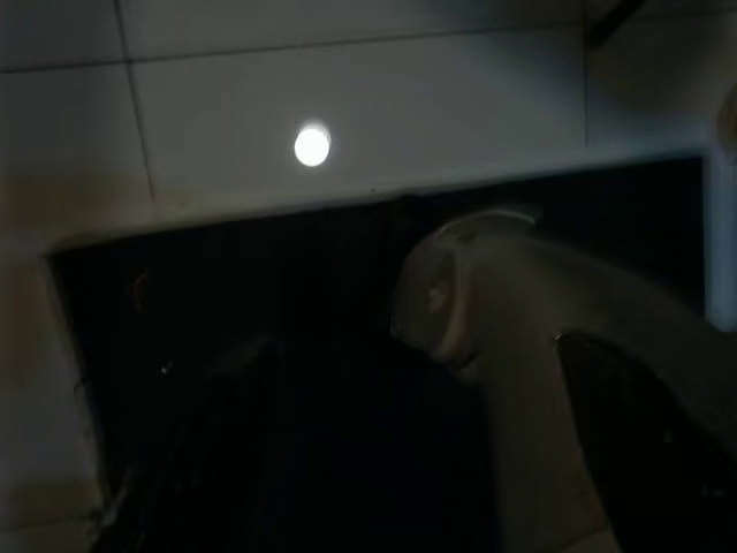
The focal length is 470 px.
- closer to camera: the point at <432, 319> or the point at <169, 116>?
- Going with the point at <432, 319>.
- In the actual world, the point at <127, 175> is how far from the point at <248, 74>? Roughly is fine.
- Roughly 18 cm in a straight line.
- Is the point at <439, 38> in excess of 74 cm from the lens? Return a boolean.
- False
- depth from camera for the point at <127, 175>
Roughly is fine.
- Around 53 cm.
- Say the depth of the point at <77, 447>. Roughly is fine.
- Looks like 54 cm.
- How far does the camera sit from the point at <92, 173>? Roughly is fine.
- Somewhere near 53 cm.
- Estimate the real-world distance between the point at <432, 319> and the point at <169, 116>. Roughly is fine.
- The distance is about 42 cm.
